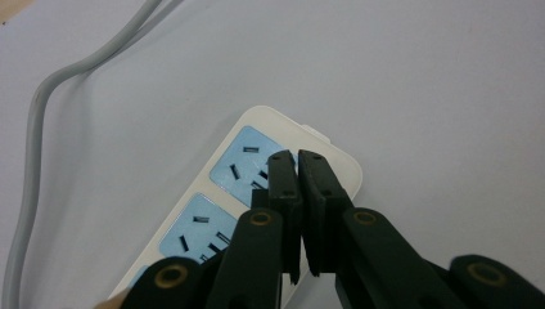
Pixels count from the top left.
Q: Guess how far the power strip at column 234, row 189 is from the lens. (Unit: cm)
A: 13.8 centimetres.
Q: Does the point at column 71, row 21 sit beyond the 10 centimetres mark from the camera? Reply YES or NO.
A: YES.
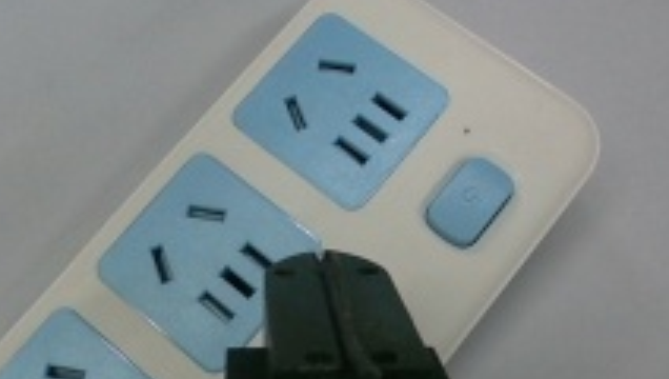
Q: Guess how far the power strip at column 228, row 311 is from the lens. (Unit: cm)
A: 13.2 centimetres.
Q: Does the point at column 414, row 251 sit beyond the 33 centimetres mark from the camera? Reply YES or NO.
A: NO.
